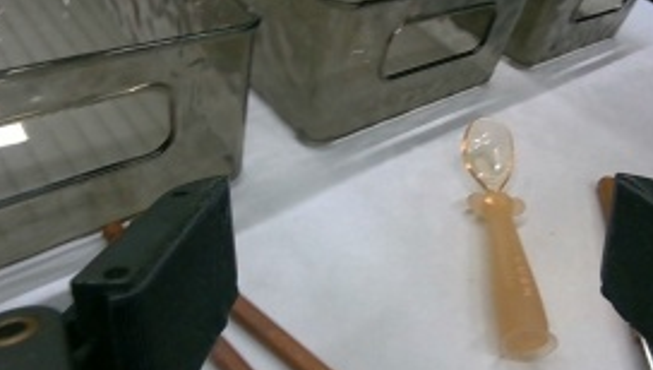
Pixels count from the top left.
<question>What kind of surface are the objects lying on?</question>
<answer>They are on a plain white surface.</answer>
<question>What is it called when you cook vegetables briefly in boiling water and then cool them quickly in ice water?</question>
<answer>Blanching</answer>
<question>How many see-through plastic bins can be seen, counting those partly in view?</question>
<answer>There are three bins.</answer>
<question>depth of the point at (x=219, y=207)
Give it in mm. Tell me briefly.</question>
<answer>Around 95 millimetres.</answer>
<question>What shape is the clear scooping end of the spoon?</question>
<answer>It is a rounded oval.</answer>
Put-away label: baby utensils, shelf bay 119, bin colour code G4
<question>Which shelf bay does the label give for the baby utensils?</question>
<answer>Bay 119</answer>
